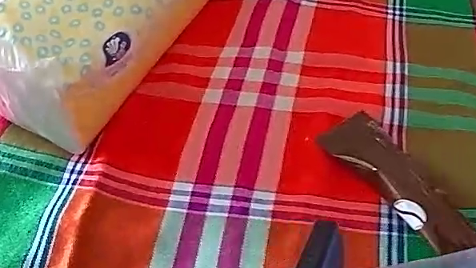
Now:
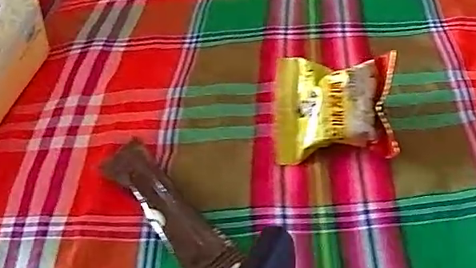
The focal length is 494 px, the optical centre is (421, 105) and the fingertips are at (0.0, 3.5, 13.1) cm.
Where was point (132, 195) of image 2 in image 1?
[372, 180]
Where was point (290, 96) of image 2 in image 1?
out of view
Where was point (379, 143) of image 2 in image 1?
out of view
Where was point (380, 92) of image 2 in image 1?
out of view
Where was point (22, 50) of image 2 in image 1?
out of view
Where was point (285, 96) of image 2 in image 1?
out of view
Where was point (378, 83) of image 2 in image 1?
out of view
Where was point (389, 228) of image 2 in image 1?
out of view
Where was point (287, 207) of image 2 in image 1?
out of view
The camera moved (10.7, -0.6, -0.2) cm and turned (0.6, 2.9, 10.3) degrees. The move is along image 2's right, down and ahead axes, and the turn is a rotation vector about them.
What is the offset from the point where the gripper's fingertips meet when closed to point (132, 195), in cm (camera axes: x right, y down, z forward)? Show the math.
Match in image 1: (372, 180)
Lens distortion: too large to triangulate
Depth by eye ~ 19.9 cm
Right of the camera ~ -13.5 cm
Down from the camera ~ 4.2 cm
From the fingertips = (right, down, depth) - fingertips = (-13.5, 4.2, 19.9) - (0.0, 3.5, 13.1) = (-13.5, 0.7, 6.8) cm
If I closed now, would that point be between the fingertips? no
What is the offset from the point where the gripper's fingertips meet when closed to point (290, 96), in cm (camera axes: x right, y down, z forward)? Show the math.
Match in image 1: out of view, so can't triangulate
Depth by eye ~ 23.3 cm
Right of the camera ~ -6.4 cm
Down from the camera ~ -0.4 cm
From the fingertips = (right, down, depth) - fingertips = (-6.4, -0.4, 23.3) - (0.0, 3.5, 13.1) = (-6.4, -3.9, 10.2) cm
If I closed now, would that point be between the fingertips? no
